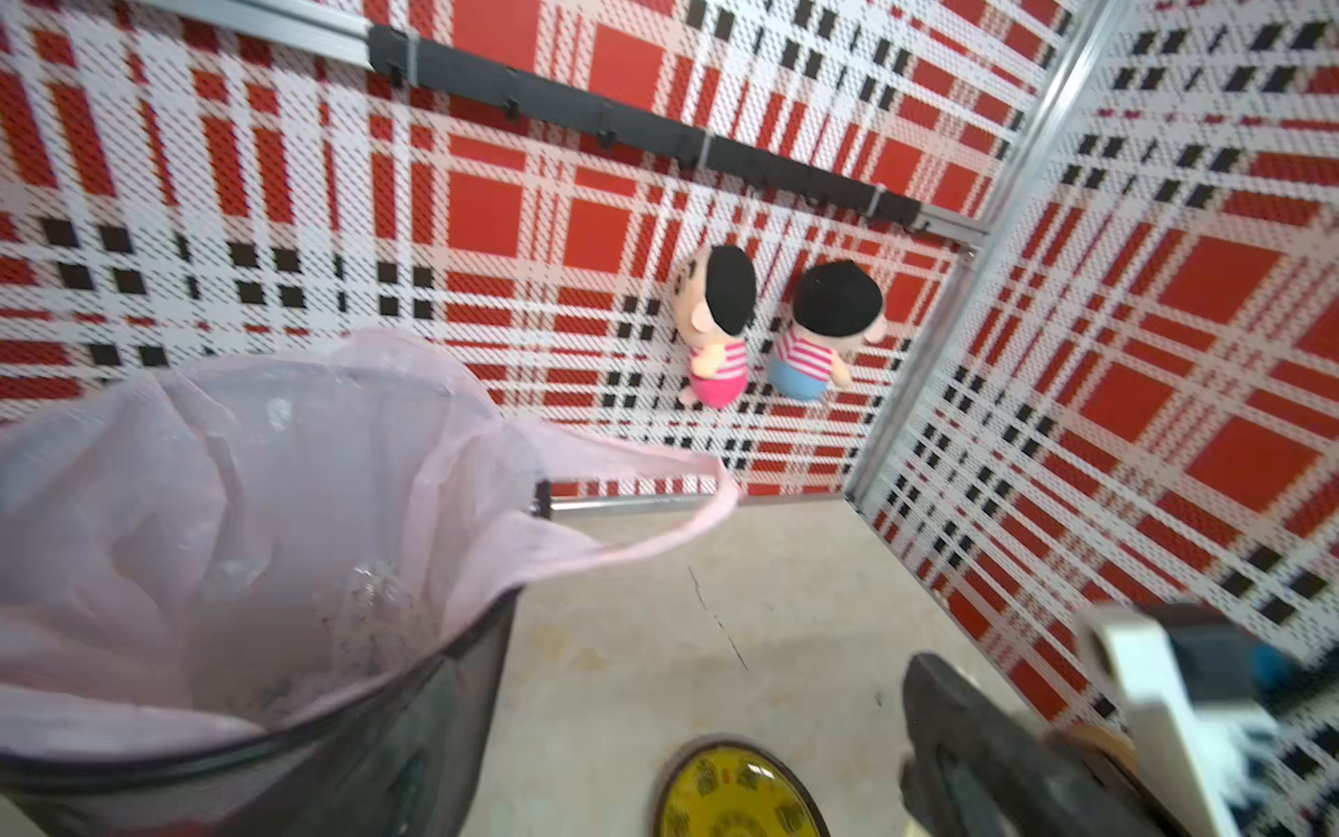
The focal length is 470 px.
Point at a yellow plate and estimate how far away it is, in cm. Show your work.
Location: (732, 792)
Edge pixels: (662, 788), (803, 788)
Apparent size = 803 − 662 = 141 px
Real size ≈ 12.5 cm
Depth = focal length × real size ÷ apparent size = 470 × 12.5 ÷ 141 = 41.7 cm
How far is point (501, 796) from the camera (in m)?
0.368
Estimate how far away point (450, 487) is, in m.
0.308
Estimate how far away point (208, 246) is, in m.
0.405
